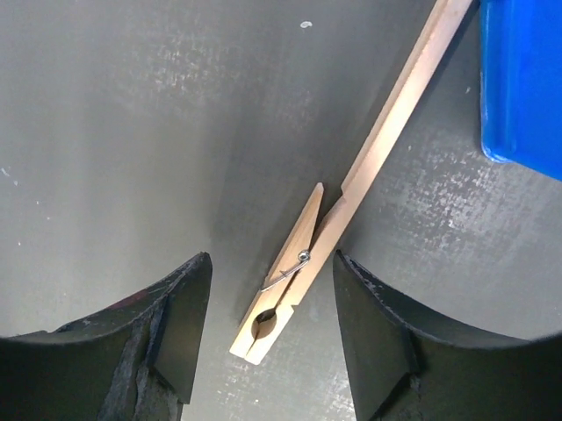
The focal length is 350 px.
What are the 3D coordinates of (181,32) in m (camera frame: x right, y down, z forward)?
(-0.039, -0.070, 0.132)

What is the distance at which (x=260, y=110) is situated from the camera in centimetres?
13.7

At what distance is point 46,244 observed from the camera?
17.6 cm

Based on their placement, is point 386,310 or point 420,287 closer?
point 386,310

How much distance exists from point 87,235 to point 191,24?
0.111 m

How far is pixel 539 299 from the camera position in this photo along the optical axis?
14.4 centimetres

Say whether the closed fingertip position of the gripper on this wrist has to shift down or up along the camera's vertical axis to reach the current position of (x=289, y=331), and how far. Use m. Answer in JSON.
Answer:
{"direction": "down", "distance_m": 0.038}

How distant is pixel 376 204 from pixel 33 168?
0.160 m

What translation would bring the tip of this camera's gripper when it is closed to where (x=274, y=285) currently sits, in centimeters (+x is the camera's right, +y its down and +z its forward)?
(0.1, 1.0, -0.5)

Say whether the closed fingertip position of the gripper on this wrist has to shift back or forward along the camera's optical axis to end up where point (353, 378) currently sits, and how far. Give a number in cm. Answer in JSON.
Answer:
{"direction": "back", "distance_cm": 3.6}

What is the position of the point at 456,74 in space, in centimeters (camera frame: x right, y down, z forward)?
(6.3, -5.0, 12.2)

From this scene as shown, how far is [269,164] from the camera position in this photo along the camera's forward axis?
0.144 m

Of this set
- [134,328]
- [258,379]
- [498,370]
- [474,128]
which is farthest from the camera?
[258,379]

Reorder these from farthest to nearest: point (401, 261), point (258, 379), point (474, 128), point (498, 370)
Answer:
point (258, 379) → point (401, 261) → point (474, 128) → point (498, 370)

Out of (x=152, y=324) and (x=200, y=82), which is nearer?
(x=152, y=324)

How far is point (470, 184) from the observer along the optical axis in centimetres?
13.3

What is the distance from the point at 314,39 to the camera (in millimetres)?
126

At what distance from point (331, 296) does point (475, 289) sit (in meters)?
0.062

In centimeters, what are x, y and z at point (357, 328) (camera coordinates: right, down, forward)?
(2.4, 3.5, 10.5)

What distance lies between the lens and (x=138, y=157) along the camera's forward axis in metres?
0.152

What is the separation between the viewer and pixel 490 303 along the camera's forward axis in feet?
0.486

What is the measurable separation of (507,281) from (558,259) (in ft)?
0.067

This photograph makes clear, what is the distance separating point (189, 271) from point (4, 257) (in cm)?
13.5

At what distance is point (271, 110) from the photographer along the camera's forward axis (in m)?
0.136

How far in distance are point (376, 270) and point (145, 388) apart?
0.106m

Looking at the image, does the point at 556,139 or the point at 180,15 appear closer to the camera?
the point at 556,139

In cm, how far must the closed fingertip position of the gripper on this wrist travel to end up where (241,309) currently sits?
3.8
